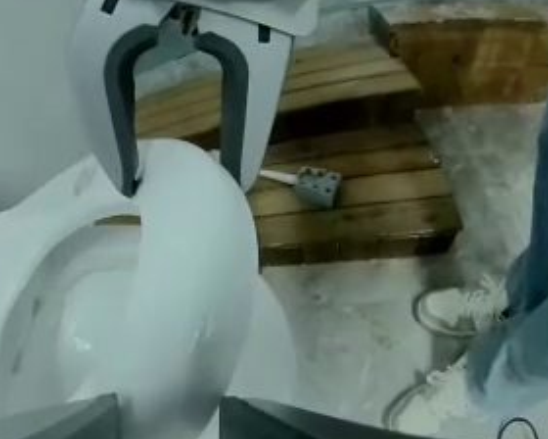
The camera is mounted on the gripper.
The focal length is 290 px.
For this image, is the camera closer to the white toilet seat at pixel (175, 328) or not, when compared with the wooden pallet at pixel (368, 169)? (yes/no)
yes
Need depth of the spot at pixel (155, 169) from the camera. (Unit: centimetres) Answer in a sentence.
The spot at pixel (155, 169) is at a depth of 16.1 centimetres.
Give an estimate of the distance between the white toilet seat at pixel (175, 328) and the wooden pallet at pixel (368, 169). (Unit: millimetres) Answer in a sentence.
From the white toilet seat at pixel (175, 328) to the wooden pallet at pixel (368, 169) it is 741 millimetres.
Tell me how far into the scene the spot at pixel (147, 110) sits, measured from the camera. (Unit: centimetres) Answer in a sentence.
Measured from the camera, the spot at pixel (147, 110) is 96.9 centimetres away.
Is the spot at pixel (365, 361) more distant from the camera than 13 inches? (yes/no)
yes
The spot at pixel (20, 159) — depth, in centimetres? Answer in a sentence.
The distance between the lens and the spot at pixel (20, 159) is 57.9 centimetres.
